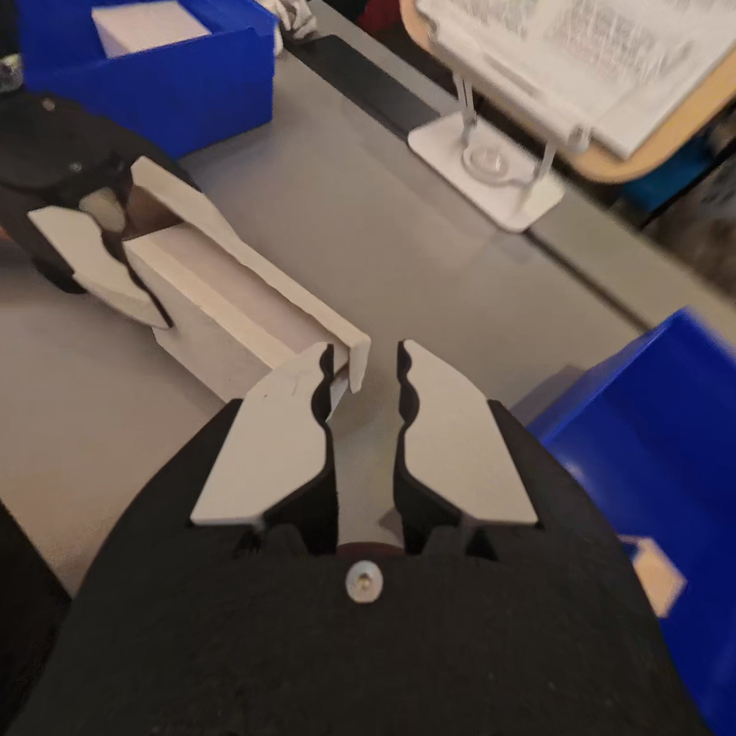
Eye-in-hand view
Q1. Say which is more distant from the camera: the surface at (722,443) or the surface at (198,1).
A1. The surface at (198,1)

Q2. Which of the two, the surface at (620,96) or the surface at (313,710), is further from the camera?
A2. The surface at (620,96)

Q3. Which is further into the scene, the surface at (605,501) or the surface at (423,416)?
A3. The surface at (605,501)

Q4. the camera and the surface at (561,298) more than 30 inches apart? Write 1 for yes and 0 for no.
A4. 0

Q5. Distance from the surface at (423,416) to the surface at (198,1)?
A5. 24 inches

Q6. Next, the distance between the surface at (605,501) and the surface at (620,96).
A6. 15 inches

